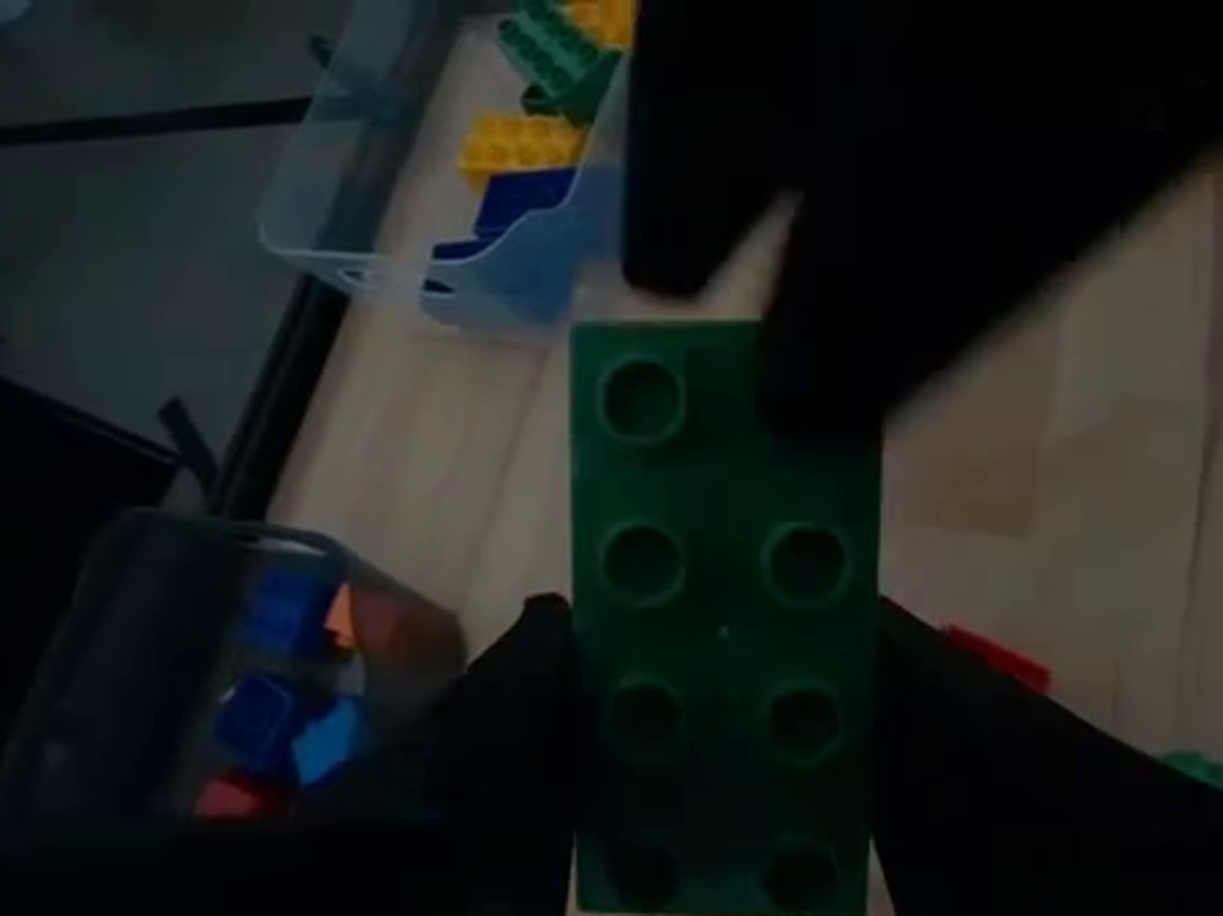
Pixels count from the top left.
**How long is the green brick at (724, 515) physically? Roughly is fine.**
6 cm

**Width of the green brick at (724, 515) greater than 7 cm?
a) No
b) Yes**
a)

